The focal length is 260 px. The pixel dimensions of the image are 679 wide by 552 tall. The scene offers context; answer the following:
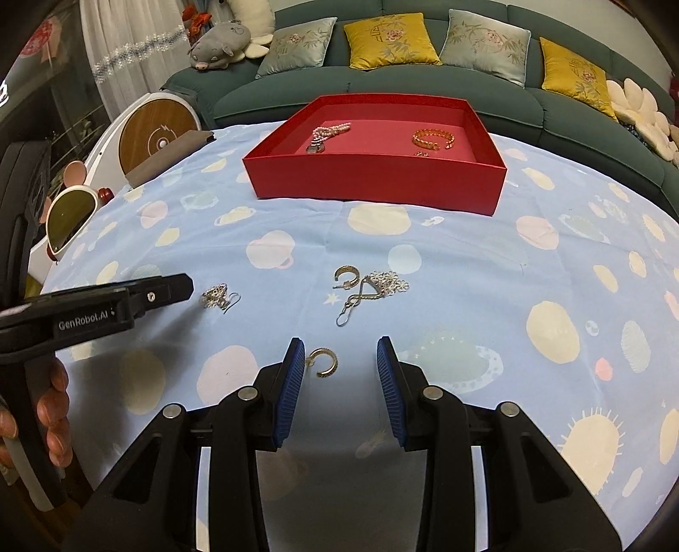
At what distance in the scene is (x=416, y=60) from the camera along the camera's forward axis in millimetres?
830

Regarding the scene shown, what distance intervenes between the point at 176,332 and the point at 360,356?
0.139 meters

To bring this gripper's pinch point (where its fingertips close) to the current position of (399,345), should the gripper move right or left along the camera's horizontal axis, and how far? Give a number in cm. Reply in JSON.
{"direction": "right", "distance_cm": 3.4}

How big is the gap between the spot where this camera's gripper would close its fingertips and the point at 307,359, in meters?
0.030

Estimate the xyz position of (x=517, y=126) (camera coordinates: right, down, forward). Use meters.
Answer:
(0.591, -0.495, 0.614)

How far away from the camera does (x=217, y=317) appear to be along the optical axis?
0.174 meters

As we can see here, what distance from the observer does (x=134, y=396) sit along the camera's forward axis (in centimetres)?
13.6

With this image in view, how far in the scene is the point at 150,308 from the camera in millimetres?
122

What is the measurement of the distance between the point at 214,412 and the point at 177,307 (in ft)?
0.507

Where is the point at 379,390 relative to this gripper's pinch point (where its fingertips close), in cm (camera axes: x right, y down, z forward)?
(2.0, 2.5, 0.1)

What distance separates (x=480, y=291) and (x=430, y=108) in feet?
1.062

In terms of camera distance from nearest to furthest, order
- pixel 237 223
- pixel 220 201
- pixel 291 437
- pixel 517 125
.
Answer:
pixel 291 437 < pixel 237 223 < pixel 220 201 < pixel 517 125

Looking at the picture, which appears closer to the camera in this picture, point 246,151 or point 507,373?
point 507,373

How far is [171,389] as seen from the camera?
0.140 meters

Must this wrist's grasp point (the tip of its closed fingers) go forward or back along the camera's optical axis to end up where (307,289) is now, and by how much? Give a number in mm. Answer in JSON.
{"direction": "forward", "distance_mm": 51}

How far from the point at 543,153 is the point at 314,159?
354mm

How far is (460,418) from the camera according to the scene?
6.2 centimetres

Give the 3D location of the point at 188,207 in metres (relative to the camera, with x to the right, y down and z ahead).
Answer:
(-0.191, -0.087, 0.283)

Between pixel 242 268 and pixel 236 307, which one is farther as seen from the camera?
pixel 242 268

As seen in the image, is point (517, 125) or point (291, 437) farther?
point (517, 125)

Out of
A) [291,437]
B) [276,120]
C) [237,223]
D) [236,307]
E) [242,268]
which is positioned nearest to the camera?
[291,437]

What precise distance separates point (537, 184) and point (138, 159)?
50.10 inches

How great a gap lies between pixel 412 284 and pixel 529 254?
0.352ft

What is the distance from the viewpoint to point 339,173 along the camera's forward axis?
215mm

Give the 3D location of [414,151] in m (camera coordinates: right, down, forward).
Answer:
(0.094, -0.155, 0.291)

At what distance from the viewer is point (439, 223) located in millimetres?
202

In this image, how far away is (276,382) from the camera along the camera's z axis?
83 mm
